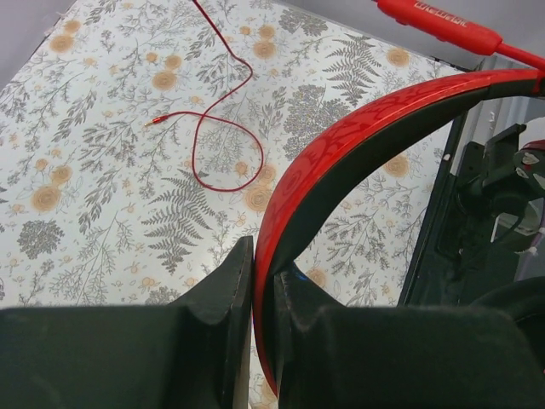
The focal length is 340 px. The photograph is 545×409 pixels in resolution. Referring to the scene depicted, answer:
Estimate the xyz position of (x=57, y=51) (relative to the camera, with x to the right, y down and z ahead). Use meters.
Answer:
(-0.363, -0.272, 0.575)

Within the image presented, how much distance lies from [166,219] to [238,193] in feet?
0.365

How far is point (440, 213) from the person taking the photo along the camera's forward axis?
49.3 cm

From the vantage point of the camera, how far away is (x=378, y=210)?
0.497 metres

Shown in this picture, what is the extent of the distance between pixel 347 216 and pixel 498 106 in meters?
0.342

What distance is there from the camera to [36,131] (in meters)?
0.523

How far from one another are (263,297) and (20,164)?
0.551 m

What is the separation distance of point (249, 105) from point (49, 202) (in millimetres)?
338

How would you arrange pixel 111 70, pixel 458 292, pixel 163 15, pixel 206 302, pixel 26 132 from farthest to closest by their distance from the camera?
pixel 163 15 → pixel 111 70 → pixel 26 132 → pixel 458 292 → pixel 206 302

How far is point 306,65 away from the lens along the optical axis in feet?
1.904

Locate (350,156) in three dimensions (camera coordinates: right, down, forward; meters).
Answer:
(0.026, -0.016, 0.102)

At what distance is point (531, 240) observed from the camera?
486 mm

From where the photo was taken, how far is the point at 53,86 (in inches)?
21.71

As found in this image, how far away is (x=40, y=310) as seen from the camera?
34 millimetres

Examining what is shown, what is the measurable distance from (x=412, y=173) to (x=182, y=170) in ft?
1.167

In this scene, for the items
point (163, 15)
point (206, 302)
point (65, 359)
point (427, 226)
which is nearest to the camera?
point (65, 359)

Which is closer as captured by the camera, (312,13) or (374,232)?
(374,232)

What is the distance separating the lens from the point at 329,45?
596 mm

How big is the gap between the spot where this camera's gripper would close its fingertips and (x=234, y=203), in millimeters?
348

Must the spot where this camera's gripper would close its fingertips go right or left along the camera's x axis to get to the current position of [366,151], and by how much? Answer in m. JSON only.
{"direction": "right", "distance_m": 0.033}

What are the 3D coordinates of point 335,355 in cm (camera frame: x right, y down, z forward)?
(0.7, 1.5, 3.5)

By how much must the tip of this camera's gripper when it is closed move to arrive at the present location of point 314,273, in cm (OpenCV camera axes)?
(6.9, 7.3, 31.5)

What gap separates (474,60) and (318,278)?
499mm

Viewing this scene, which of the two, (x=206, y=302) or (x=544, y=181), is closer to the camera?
(x=206, y=302)

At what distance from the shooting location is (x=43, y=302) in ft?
1.447

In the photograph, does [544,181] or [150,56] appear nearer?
[544,181]

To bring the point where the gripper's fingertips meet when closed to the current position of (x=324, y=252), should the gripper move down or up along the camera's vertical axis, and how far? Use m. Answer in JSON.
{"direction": "down", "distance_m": 0.046}
